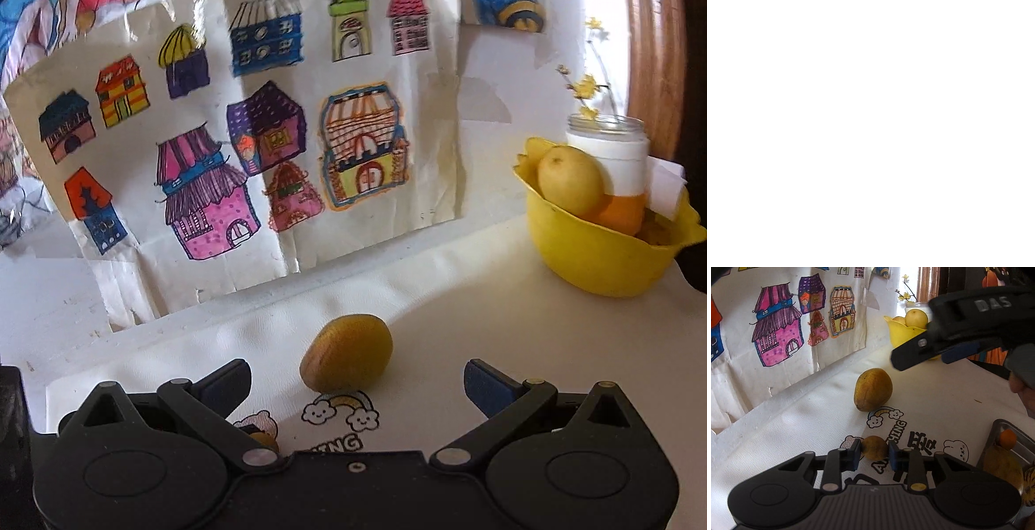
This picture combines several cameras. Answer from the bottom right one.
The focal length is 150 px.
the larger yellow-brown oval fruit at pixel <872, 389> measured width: 5.3 cm
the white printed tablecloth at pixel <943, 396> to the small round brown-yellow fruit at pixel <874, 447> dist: 19.1 cm
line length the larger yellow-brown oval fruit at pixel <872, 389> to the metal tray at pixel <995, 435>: 20.5 cm
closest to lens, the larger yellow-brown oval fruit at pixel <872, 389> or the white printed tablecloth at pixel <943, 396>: the larger yellow-brown oval fruit
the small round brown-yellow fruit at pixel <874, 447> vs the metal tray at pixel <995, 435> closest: the small round brown-yellow fruit
